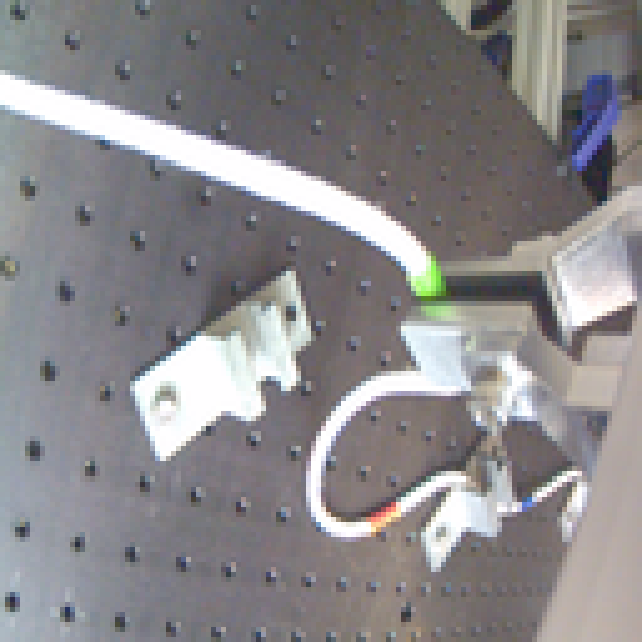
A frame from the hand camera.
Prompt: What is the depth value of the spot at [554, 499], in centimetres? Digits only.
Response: 42.8

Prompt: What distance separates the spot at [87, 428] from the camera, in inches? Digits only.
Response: 7.9

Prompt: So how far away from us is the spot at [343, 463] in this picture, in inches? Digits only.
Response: 11.1

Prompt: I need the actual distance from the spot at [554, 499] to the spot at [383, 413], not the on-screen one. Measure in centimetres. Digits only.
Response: 22.7

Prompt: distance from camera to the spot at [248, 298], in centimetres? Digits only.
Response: 24.2

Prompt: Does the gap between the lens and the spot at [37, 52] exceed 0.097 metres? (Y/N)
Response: Y

